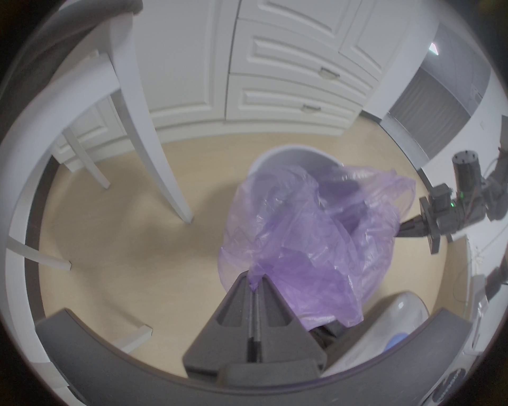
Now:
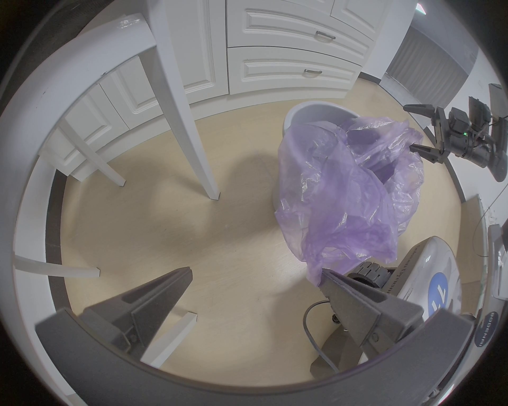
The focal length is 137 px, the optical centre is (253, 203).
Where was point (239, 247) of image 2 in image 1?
[202, 274]
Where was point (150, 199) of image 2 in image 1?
[128, 208]
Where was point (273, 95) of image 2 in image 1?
[268, 125]
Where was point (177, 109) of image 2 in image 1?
[146, 146]
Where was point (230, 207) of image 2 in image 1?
[201, 233]
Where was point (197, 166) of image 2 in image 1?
[168, 193]
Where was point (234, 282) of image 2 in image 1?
[192, 307]
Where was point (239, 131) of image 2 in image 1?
[227, 157]
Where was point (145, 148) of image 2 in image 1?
[136, 156]
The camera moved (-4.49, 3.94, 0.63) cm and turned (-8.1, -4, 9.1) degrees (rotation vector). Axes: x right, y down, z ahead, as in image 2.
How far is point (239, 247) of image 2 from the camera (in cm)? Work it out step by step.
Match in image 1: (202, 274)
Lens distortion: too large to triangulate
Depth ~ 33.9 cm
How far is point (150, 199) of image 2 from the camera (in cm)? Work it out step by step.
Match in image 1: (128, 208)
Lens distortion: too large to triangulate
Depth ~ 36.6 cm
